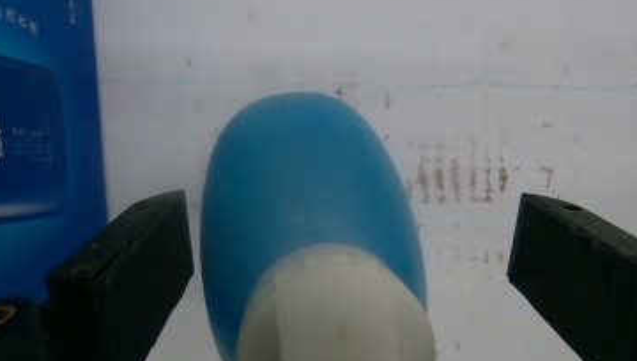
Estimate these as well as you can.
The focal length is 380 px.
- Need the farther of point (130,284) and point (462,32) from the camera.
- Point (462,32)
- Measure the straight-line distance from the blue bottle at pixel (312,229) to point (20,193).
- 14.2cm
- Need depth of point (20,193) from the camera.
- 15.2cm
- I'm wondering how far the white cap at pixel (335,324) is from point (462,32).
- 24.5cm
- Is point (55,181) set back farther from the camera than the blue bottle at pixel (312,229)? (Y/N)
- Y
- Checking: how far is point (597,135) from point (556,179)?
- 4.2cm
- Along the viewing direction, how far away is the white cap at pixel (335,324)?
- 5.7cm
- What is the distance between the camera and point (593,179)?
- 27.0cm
